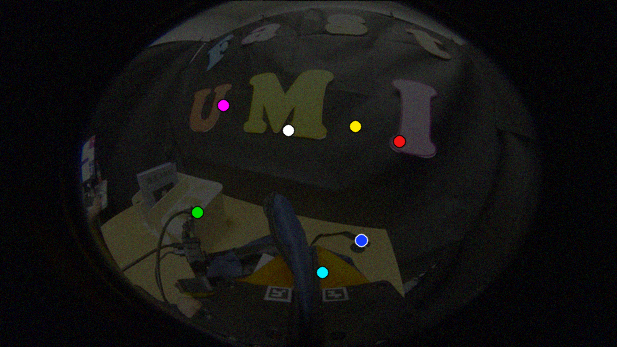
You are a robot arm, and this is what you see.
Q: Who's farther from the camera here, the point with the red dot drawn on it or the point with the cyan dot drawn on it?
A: the point with the red dot drawn on it
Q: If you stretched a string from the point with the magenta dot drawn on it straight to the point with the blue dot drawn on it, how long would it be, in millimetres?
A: 870mm
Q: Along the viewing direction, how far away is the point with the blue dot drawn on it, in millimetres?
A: 524mm
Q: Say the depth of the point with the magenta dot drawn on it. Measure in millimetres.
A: 564mm
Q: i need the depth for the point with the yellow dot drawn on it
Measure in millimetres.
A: 459mm
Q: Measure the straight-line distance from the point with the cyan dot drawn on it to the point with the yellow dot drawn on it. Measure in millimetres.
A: 492mm
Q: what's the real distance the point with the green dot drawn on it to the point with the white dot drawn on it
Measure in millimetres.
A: 431mm
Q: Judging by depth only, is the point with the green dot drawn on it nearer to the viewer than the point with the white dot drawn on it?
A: yes
